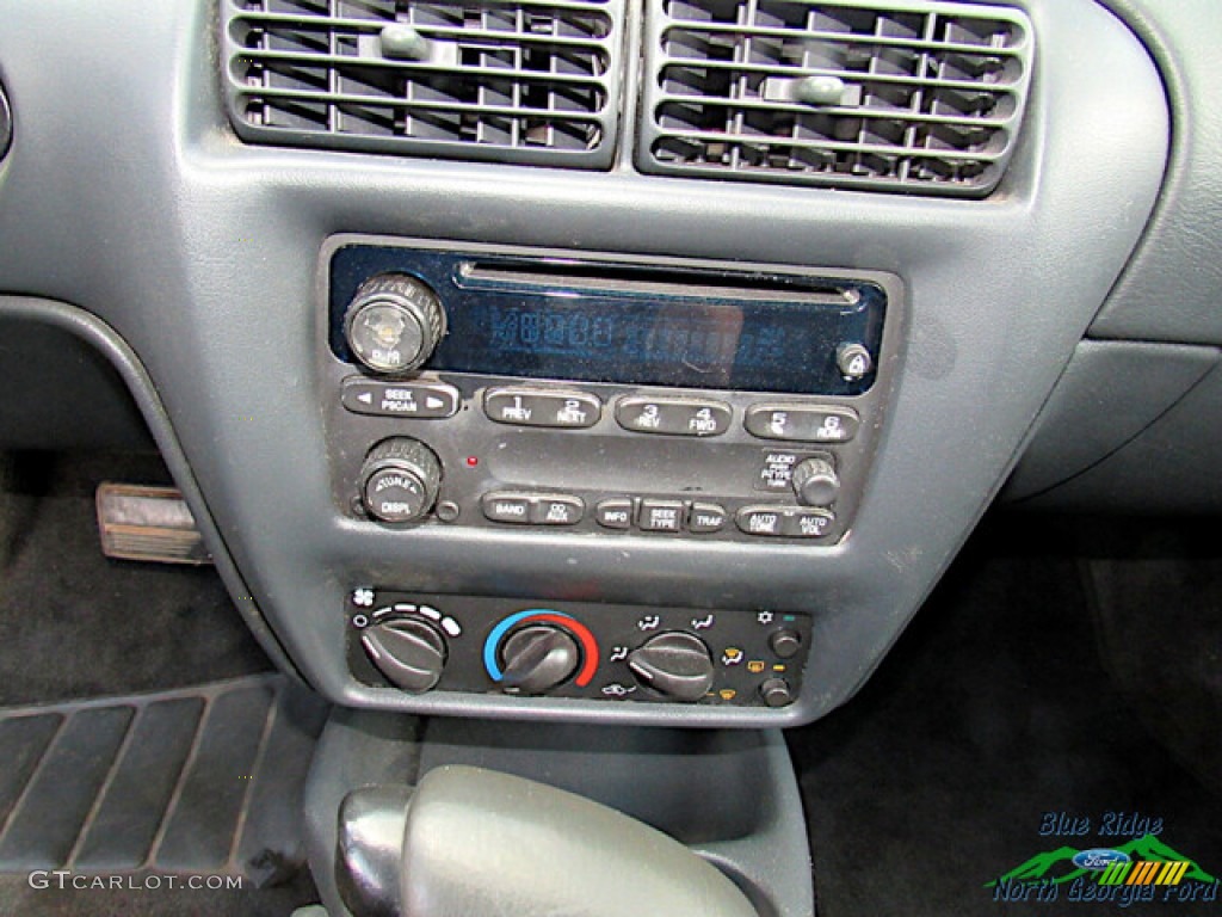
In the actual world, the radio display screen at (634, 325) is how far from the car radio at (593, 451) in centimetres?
4.6 cm
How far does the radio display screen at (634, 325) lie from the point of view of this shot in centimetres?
51.9 cm
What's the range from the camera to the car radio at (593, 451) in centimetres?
53.7 cm
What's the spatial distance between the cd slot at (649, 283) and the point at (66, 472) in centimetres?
44.7 cm
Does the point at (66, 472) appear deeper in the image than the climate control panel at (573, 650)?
yep
